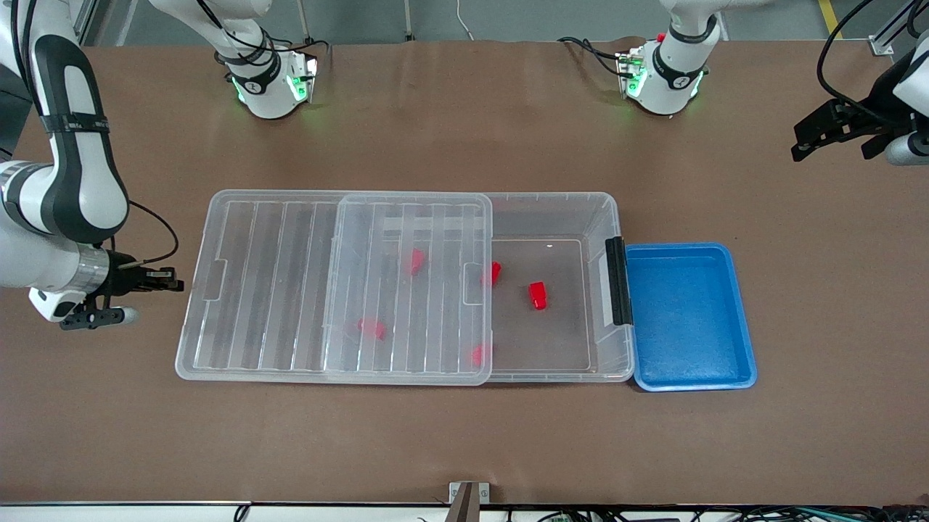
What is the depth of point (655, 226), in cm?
117.4
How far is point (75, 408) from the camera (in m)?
1.034
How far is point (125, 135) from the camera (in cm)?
128.7
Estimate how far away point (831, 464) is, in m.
0.973
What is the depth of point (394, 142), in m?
1.271
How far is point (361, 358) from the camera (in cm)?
87.5
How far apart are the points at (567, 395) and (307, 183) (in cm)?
83.8
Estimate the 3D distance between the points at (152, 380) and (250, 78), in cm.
75.3
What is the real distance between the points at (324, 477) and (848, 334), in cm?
121.0
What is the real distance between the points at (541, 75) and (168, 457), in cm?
131.9
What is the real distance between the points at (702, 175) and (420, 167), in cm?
74.0
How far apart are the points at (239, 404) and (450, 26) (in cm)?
217.8
